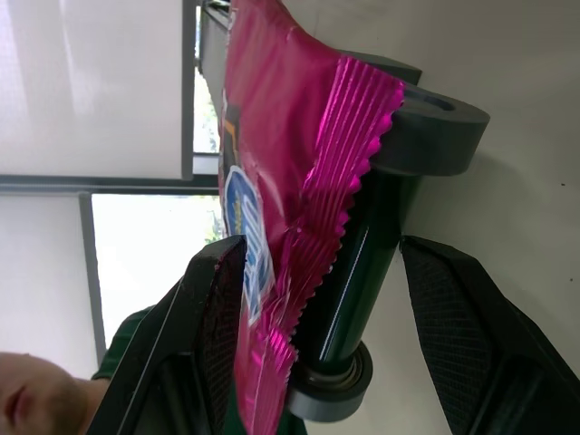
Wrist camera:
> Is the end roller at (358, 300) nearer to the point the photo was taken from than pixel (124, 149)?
yes
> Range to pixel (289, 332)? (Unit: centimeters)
10.2 cm
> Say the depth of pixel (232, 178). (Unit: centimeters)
13.4 cm
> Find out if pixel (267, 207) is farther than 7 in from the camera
no
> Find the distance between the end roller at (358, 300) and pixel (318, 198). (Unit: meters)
0.037 m
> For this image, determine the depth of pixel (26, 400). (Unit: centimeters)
44.2 cm
